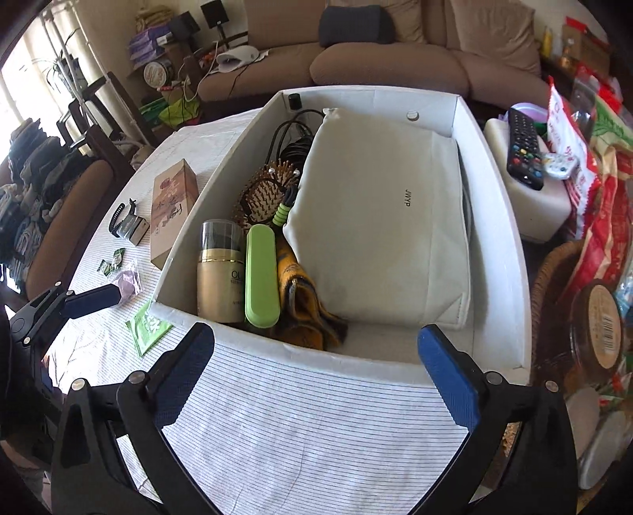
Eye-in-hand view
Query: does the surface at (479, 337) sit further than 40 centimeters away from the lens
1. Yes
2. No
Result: 2.
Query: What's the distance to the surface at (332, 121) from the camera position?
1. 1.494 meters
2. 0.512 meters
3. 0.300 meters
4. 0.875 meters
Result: 3.
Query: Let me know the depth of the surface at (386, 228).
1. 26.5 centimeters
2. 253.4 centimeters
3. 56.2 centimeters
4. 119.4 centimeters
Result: 1.
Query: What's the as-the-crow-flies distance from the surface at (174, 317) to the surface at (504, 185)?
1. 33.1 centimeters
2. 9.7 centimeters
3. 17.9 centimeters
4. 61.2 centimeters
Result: 1.
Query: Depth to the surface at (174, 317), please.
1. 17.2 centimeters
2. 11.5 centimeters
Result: 1.
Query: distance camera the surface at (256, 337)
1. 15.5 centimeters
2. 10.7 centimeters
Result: 1.
